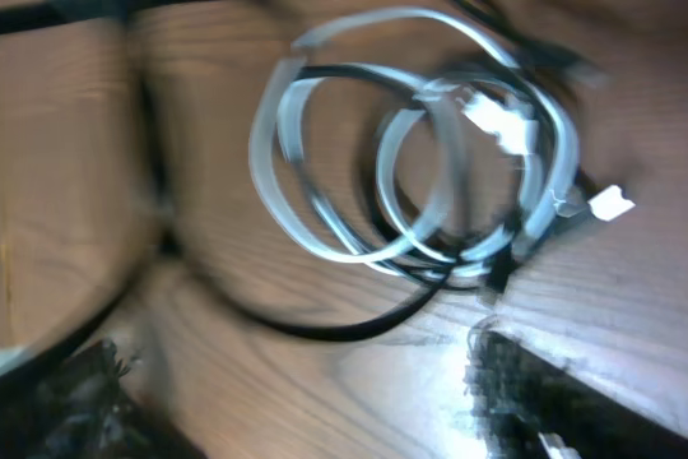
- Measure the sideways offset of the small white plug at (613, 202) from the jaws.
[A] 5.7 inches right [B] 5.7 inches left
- [A] 5.7 inches right
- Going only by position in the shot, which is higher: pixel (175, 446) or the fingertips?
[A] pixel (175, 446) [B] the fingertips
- [B] the fingertips
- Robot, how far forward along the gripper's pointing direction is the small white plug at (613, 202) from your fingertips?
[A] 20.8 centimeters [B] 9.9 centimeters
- [B] 9.9 centimeters
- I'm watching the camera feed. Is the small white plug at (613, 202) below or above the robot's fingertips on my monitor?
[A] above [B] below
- [A] above
